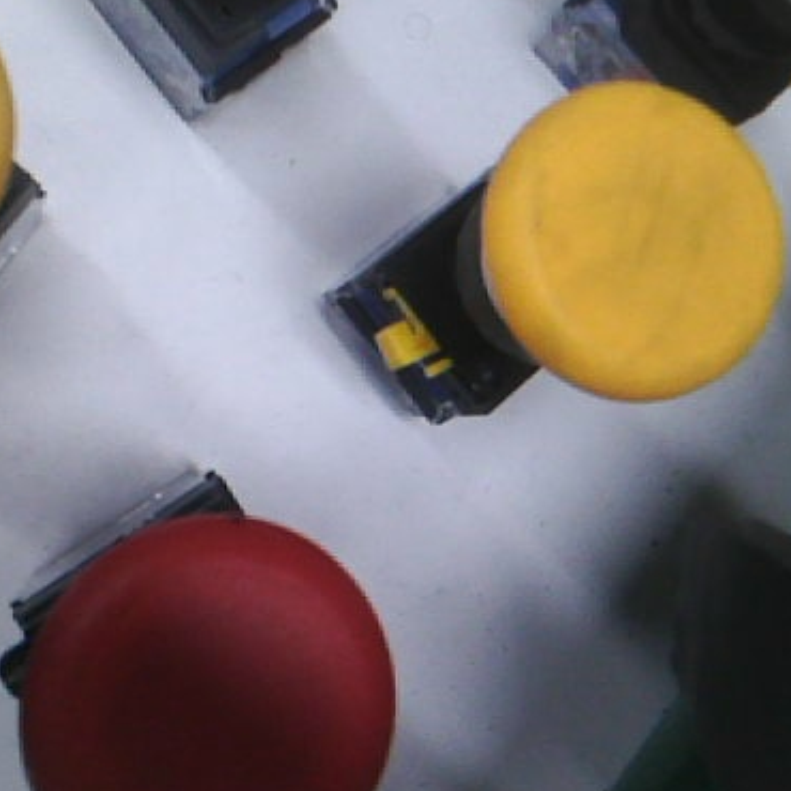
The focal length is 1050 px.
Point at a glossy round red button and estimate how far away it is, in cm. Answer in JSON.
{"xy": [208, 695], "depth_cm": 10.6}
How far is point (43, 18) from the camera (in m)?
0.184
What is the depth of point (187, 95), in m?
0.176
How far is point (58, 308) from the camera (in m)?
0.180
